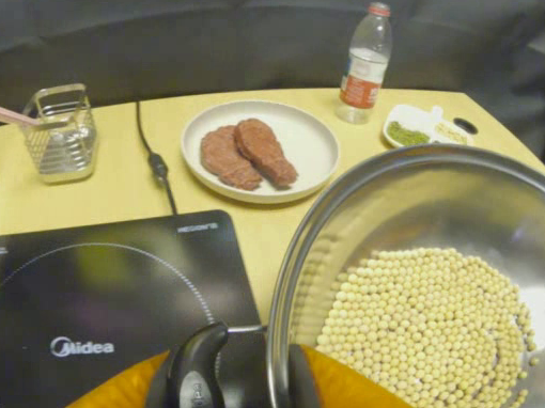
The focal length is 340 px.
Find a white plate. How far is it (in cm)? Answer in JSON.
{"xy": [306, 138], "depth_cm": 24.6}
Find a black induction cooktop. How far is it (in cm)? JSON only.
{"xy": [78, 298], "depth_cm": 13.2}
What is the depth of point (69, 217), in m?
0.197
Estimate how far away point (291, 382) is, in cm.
9.5
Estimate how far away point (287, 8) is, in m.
0.248
